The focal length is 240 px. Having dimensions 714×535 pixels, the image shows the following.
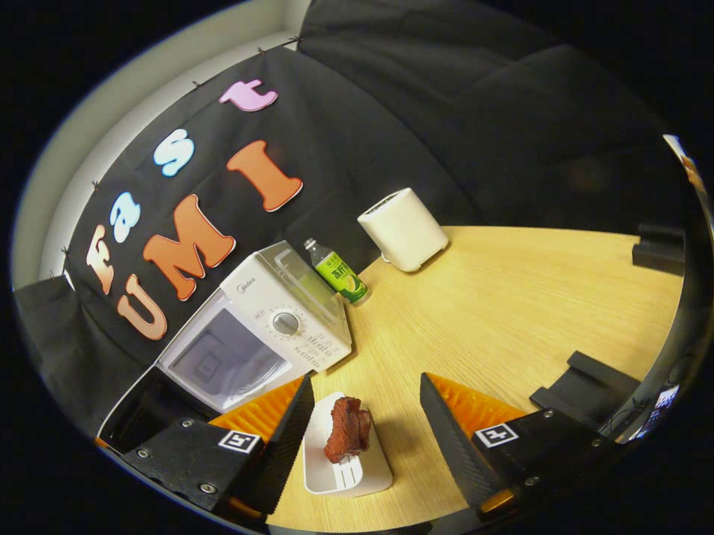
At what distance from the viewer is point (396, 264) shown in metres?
0.523

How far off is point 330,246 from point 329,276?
1.010 ft

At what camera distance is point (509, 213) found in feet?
2.400

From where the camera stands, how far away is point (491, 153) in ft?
1.987

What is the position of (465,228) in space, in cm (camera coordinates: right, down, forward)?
(24.9, -10.3, 50.2)

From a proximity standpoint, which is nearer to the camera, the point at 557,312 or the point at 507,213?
the point at 557,312

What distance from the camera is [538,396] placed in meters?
0.111

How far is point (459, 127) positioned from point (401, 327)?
2.430ft

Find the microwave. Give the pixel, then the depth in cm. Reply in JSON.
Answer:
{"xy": [270, 313], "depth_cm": 34.6}

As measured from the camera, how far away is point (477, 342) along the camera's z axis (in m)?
0.223

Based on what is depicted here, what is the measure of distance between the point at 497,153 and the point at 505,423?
32.43 inches

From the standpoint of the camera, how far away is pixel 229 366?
1.941 feet

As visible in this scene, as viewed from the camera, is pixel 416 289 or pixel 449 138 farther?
pixel 449 138

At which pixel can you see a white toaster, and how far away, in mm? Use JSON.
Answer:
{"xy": [403, 229], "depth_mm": 456}

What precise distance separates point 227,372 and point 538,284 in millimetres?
764

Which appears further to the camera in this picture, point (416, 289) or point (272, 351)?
point (272, 351)

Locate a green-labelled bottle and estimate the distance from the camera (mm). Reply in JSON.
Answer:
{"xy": [337, 271], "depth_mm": 543}

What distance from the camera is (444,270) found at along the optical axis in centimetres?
42.1

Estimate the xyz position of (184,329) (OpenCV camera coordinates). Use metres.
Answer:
(-0.342, 0.136, 0.363)

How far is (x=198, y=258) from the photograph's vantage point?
0.765 metres

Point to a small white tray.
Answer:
(351, 468)
